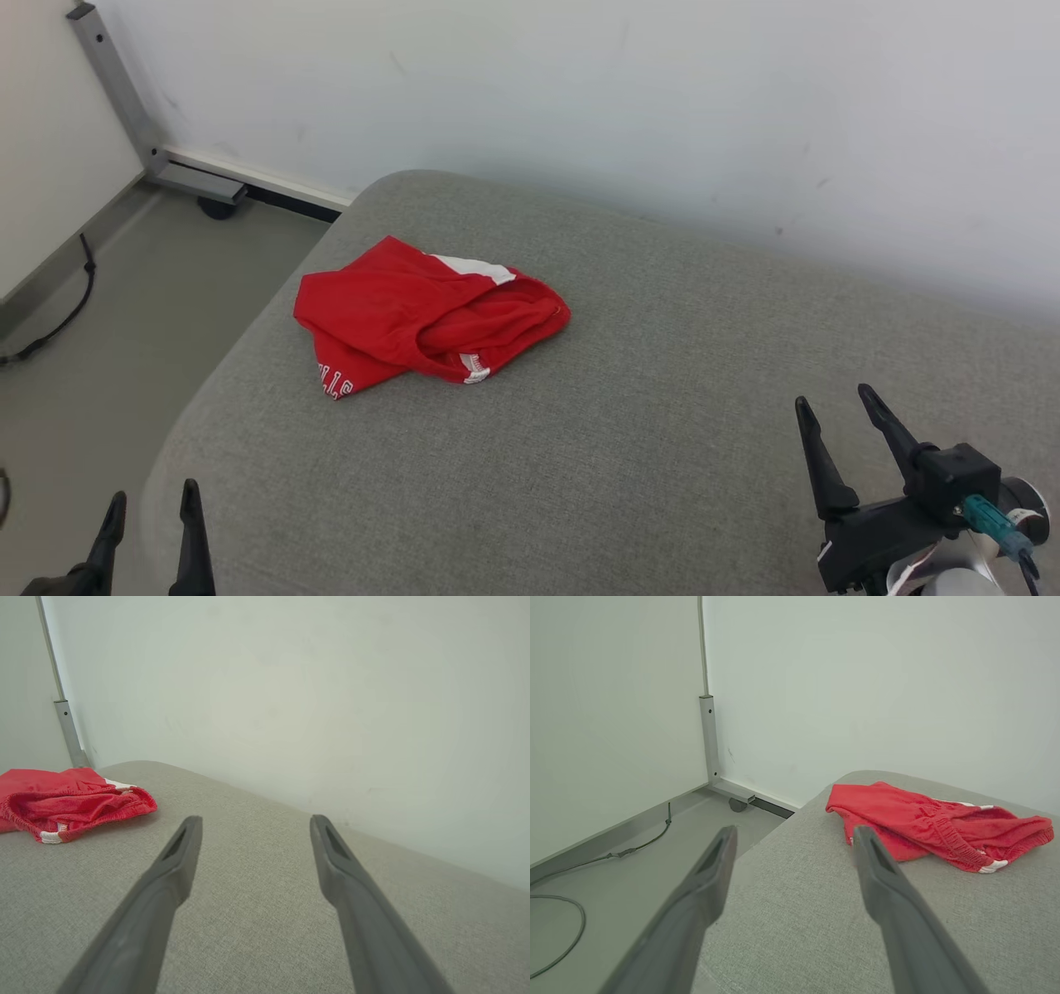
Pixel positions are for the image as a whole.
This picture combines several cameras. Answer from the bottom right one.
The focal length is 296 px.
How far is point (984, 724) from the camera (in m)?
0.59
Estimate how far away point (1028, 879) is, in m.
0.30
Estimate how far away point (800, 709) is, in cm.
80.1
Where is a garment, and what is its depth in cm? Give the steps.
Pixel: (937, 828)
Edge pixels: (826, 807), (1029, 850)
Size in pixels = √((1029 - 826)² + (850 - 807)²) = 208 px
Real size ≈ 22.6 cm
Distance = focal length · real size / size in pixels = 296 · 22.6 / 208 = 32.2 cm
